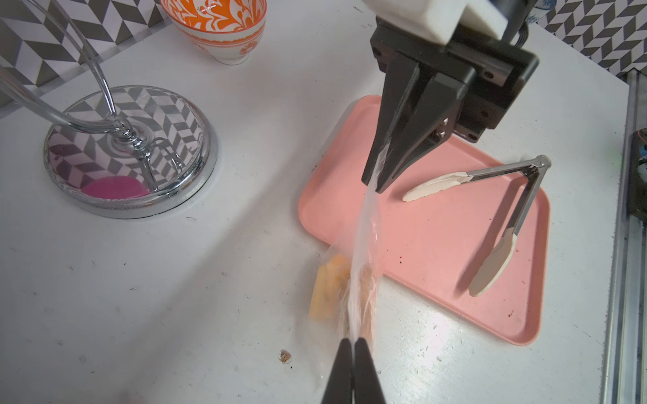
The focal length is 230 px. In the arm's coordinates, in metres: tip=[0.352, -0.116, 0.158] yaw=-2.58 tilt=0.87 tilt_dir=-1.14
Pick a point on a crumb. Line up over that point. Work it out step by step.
Crumb: pixel (285, 356)
Where the gripper would land: (319, 325)
Offset right in the image ≈ -0.031 m
Offset up in the image ≈ -0.025 m
Image right, in the arm's axes = (cos(yaw), sin(yaw)) = (cos(-2.58), sin(-2.58)) = (-0.846, -0.533)
Image up, in the arm's axes = (-sin(yaw), cos(yaw)) = (0.533, -0.846)
Move = offset right * image right + offset up * image up = -0.031 * (-0.846, -0.533) + (-0.025) * (0.533, -0.846) = (0.013, 0.038) m
Target = tip + move = (0.352, -0.116) + (0.013, 0.038) = (0.365, -0.078) m
Length of the move = sqrt(0.013^2 + 0.038^2) = 0.040 m
Lined up before the move (within 0.02 m)? 0.040 >= 0.02, so no
